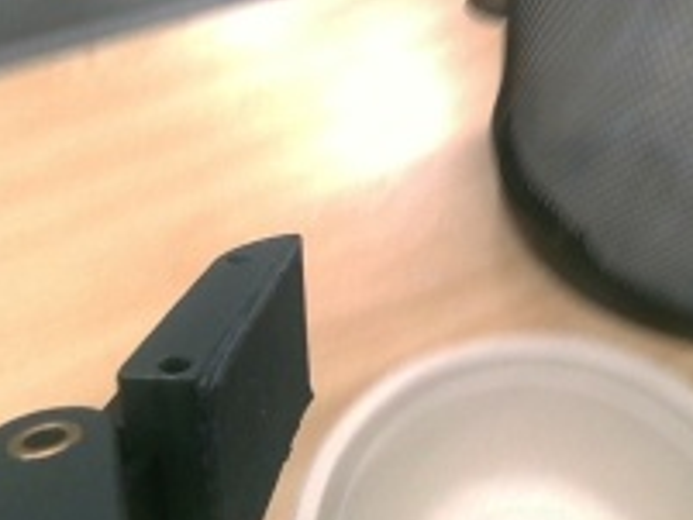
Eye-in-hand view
How far off is the surface at [387, 318] from whoever took this picture? Tell me briefly. Answer: 29.4 cm, roughly.
How much farther into the scene does the surface at [270, 115] lie than the surface at [525, 67]? Tell me briefly. Answer: 10.6 cm.
What's the camera depth reading for the surface at [449, 170]? Tell me briefly. Answer: The surface at [449, 170] sits about 35.5 cm away.
If I'm looking through this camera, how far away is the surface at [363, 421]? Tell me briefly. Answer: Depth: 21.3 cm.
Estimate the distance from the camera to the surface at [198, 390]. Tell me briefly. Answer: The camera is 7.0 cm from the surface at [198, 390].
How far is the surface at [270, 115] to the surface at [270, 177]? Tell me briefly. Answer: Around 4.9 cm.
Depth to the surface at [270, 177], please. Tell me briefly. Answer: Approximately 35.4 cm.
